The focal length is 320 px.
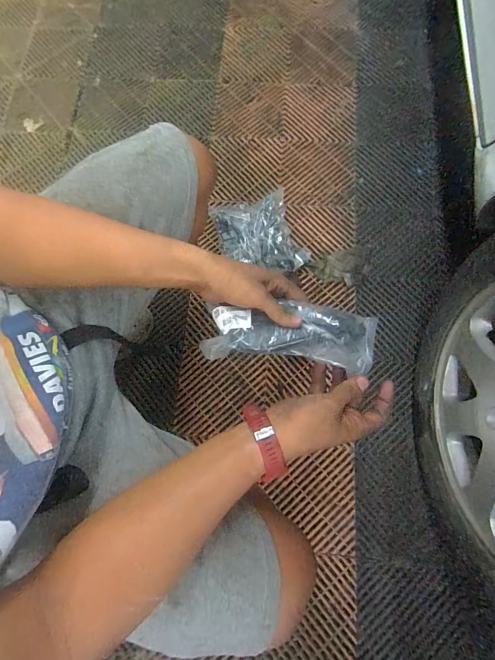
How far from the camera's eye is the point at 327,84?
919 millimetres

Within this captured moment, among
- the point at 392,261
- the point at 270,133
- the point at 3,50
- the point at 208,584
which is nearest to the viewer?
the point at 208,584

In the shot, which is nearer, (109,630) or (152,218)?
(109,630)

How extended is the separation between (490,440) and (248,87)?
1.06 m

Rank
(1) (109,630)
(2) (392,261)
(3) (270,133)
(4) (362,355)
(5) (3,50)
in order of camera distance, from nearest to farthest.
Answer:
(1) (109,630), (4) (362,355), (2) (392,261), (3) (270,133), (5) (3,50)

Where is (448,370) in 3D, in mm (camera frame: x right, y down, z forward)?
(380, 77, 600)

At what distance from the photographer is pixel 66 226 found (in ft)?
1.00

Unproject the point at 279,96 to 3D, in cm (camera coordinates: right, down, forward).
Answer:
(9.4, -67.6, 92.1)

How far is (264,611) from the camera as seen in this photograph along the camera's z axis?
0.31 meters

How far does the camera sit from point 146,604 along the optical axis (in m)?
0.26

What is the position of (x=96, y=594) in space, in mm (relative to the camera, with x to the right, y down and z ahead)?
(-117, 204, 245)

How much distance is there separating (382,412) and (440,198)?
70.6 centimetres

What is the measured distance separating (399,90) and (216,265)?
952 mm

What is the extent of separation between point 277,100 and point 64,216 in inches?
34.15

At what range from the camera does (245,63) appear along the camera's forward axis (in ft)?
3.15

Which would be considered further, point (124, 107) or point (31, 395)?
point (124, 107)

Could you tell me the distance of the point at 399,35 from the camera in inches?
37.70

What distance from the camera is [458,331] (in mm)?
578

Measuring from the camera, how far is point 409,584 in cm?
60.7

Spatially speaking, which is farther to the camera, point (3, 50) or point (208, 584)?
point (3, 50)

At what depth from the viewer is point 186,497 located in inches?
11.74

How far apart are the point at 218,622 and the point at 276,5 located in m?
1.48

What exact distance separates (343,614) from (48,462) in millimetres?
631
